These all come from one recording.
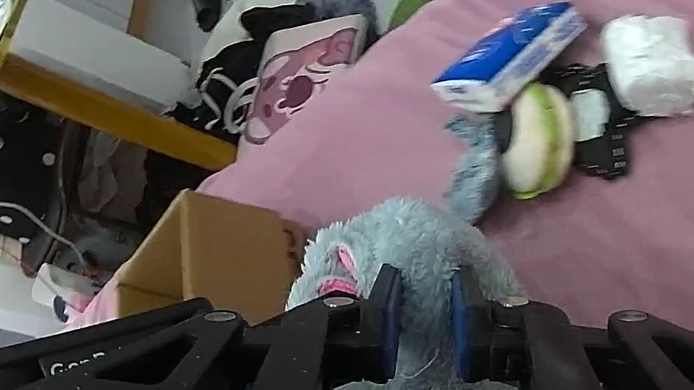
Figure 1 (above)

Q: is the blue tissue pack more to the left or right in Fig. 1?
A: right
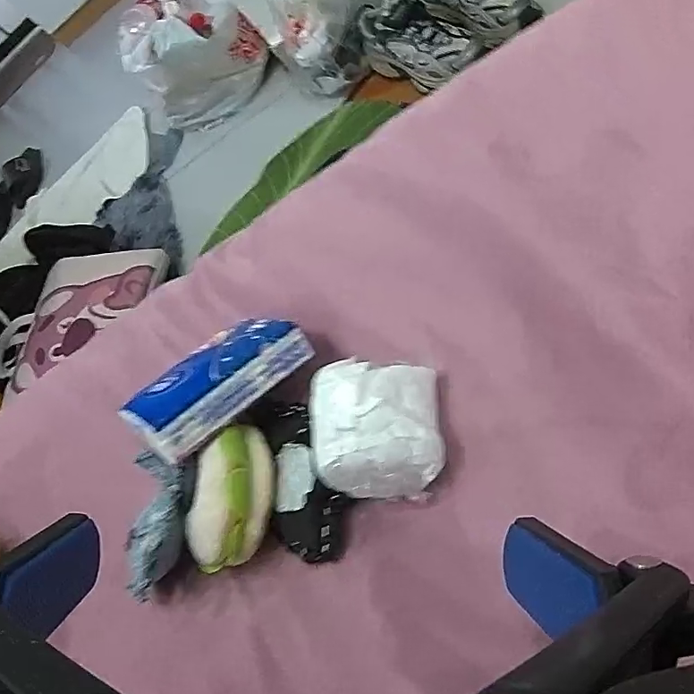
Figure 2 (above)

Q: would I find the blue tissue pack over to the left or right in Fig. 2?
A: left
